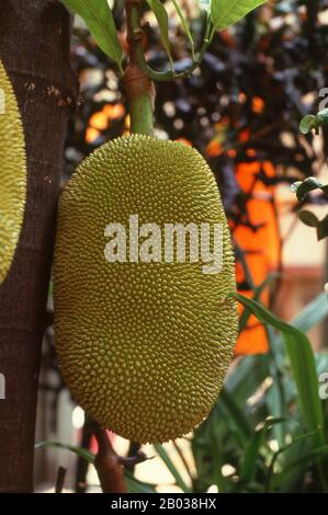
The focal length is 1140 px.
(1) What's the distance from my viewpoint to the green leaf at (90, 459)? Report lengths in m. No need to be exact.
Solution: 1.74
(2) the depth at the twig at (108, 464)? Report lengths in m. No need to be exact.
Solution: 1.55
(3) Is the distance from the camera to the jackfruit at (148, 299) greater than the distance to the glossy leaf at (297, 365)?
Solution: No.
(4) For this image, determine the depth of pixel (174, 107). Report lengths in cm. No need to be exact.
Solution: 223
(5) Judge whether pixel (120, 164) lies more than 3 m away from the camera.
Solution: No.
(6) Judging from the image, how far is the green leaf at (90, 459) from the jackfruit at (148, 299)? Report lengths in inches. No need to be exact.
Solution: 17
